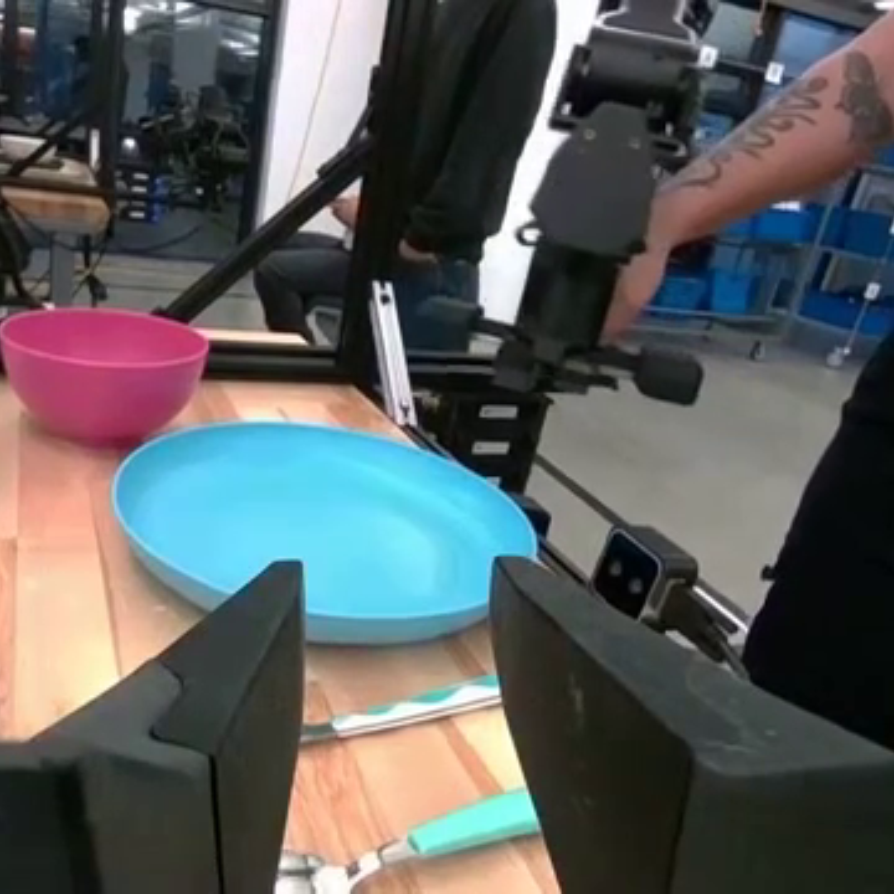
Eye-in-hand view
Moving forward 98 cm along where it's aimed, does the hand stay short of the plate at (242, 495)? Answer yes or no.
no
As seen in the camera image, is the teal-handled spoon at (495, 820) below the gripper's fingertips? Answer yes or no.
yes
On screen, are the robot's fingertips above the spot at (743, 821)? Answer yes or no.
yes
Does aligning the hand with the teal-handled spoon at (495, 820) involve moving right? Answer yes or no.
yes
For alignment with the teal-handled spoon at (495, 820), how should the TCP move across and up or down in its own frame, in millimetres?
right by 52 mm, down by 185 mm
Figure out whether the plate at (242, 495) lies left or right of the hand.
left
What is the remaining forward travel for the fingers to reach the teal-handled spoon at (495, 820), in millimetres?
~148 mm
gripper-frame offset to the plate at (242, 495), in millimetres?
left by 74 mm, down by 155 mm, forward by 401 mm
